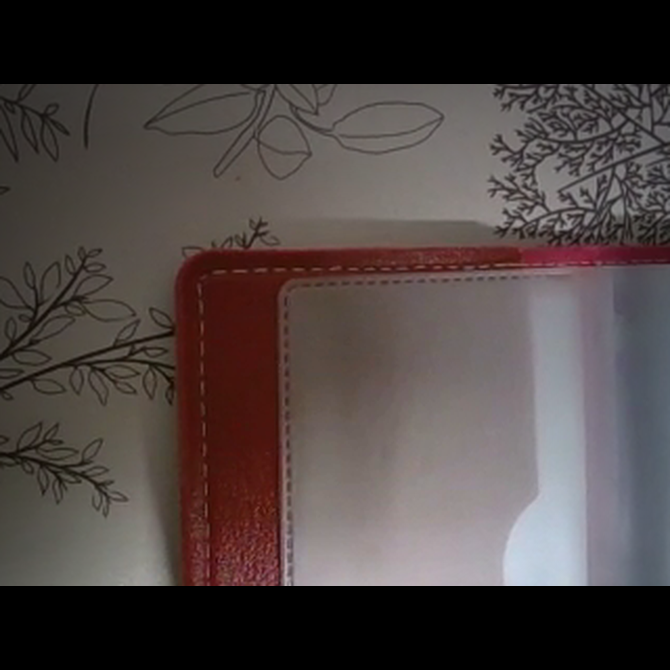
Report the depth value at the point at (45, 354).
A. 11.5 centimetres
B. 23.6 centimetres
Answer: A
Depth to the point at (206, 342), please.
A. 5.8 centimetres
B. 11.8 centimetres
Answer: B
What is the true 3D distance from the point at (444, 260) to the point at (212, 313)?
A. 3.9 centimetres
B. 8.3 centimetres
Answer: A
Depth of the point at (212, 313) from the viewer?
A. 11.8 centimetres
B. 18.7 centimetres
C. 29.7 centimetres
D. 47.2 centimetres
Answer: A
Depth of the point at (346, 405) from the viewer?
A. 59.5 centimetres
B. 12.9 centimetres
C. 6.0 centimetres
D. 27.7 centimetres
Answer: B
